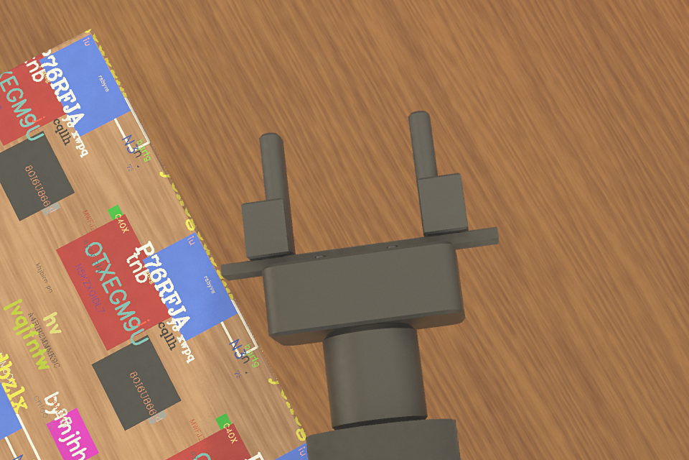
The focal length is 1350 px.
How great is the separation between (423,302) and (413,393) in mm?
42

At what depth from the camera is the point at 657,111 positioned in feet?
6.096

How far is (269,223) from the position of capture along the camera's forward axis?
641 mm

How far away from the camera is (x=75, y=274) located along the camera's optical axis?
910 millimetres

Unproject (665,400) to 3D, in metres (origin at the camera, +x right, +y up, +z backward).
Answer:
(0.424, -0.225, -1.781)

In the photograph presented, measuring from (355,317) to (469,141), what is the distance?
1.257 metres

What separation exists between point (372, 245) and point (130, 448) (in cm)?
32.4

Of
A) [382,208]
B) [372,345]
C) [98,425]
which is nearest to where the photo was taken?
[372,345]

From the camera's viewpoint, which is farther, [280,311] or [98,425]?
[98,425]

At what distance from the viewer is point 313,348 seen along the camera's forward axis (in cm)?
179.5

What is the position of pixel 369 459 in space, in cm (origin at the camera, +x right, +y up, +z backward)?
(1.1, -10.0, -59.0)

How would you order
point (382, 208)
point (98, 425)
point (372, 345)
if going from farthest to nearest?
1. point (382, 208)
2. point (98, 425)
3. point (372, 345)

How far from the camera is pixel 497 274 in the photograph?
181.4 centimetres

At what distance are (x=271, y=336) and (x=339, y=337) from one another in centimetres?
3.2

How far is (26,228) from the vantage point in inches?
36.06

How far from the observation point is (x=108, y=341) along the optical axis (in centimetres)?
90.1

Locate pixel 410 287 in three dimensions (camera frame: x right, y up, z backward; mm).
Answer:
(30, -26, -615)

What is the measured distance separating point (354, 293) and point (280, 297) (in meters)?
0.034

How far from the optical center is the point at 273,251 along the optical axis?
0.638 metres

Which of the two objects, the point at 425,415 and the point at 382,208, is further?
the point at 382,208

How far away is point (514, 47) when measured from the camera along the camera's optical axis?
187.7cm

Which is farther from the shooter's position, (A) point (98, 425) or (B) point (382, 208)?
(B) point (382, 208)

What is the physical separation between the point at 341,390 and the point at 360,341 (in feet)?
0.080
